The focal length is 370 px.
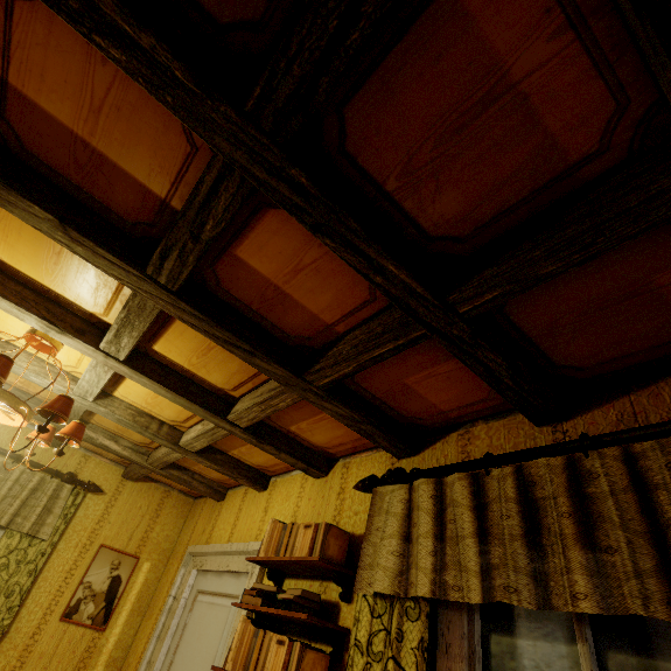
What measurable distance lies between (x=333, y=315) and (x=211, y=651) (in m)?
2.75

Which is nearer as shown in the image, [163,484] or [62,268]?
[62,268]

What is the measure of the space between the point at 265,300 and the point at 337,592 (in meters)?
1.67

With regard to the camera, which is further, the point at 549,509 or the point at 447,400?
the point at 447,400

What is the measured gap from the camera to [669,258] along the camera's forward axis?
118cm

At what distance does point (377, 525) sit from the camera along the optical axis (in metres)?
1.86

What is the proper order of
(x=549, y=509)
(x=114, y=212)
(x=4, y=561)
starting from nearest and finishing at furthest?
1. (x=549, y=509)
2. (x=114, y=212)
3. (x=4, y=561)

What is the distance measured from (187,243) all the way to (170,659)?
11.6 ft

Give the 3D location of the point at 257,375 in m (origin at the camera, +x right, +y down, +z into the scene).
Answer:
(-0.46, 0.23, 2.16)

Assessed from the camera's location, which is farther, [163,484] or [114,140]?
[163,484]

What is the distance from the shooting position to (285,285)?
5.20 feet

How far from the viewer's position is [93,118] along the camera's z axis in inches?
47.3

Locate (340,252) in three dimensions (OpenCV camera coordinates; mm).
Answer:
(13, -277, 1253)

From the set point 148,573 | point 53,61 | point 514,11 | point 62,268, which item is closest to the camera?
point 514,11

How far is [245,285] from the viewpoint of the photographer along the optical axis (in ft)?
5.35

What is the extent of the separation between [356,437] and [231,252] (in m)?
1.50

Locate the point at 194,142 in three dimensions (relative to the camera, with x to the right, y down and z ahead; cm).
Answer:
(-46, -62, 120)

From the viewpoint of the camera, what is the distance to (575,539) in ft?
4.02

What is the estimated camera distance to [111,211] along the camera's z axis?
1.48 m

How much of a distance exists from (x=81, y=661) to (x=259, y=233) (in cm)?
433

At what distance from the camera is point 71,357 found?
2471 mm

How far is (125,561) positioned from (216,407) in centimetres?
273

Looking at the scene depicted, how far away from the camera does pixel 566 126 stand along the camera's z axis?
3.21 feet
